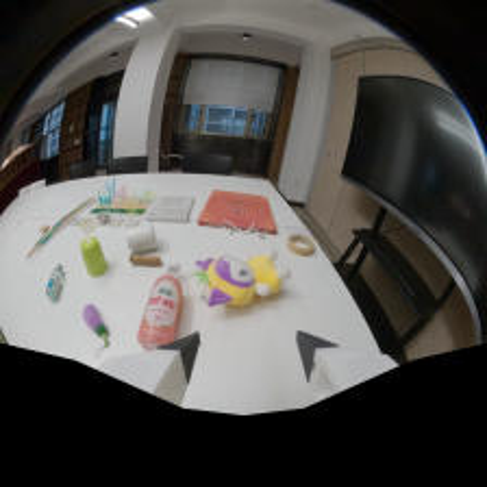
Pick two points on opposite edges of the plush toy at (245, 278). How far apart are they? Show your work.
Physical size ≈ 17.9 cm
Opposite edges: (208, 283), (290, 274)
Size in pixels = sqrt((290 - 208)^2 + (283 - 274)^2) = 82 px
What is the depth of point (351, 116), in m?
1.65
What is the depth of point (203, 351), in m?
0.31
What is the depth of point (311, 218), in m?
2.70
